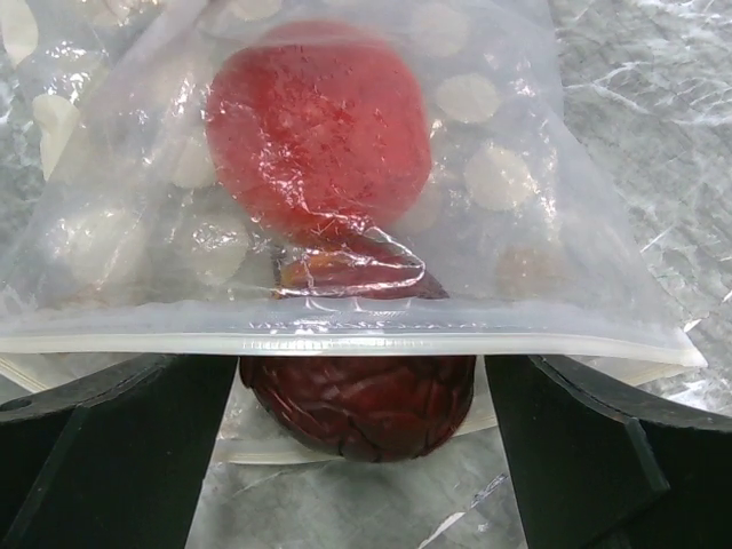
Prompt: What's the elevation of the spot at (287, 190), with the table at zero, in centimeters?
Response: 4.6

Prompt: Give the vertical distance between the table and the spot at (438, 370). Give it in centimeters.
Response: 5.2

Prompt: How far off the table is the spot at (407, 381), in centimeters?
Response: 5.5

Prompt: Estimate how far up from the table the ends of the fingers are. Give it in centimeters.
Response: 2.9

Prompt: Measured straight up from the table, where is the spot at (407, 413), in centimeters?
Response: 5.3

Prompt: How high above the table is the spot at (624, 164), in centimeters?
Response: 0.0

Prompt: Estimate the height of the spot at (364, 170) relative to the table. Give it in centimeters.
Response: 4.5

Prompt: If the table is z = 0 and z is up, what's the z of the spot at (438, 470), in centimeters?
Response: 0.0

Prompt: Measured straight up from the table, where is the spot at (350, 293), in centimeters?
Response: 4.6

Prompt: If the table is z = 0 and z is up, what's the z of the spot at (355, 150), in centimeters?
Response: 4.6

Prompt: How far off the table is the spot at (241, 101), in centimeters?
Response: 4.6

